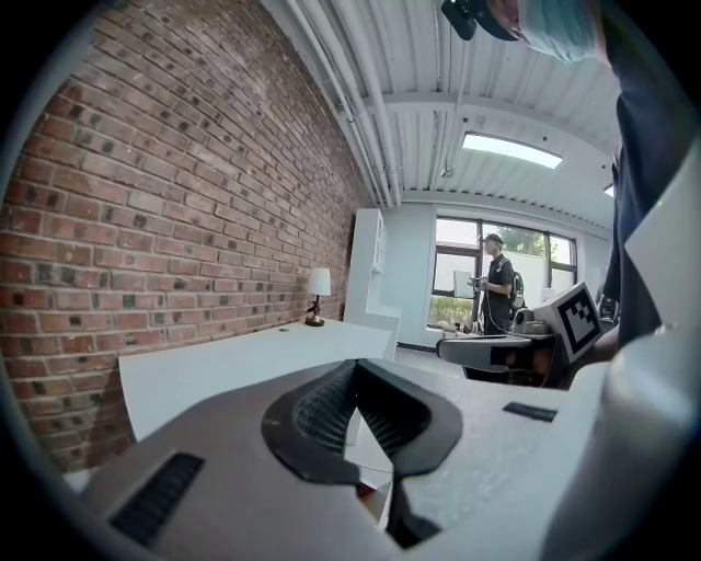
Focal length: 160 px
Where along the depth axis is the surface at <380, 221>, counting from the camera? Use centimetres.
201.9 cm
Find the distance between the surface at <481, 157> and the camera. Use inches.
67.4 in
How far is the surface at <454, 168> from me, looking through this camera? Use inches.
84.0 in
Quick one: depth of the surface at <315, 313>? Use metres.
1.109 m
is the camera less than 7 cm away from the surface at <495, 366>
no
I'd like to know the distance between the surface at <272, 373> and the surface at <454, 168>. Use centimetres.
325.7 cm
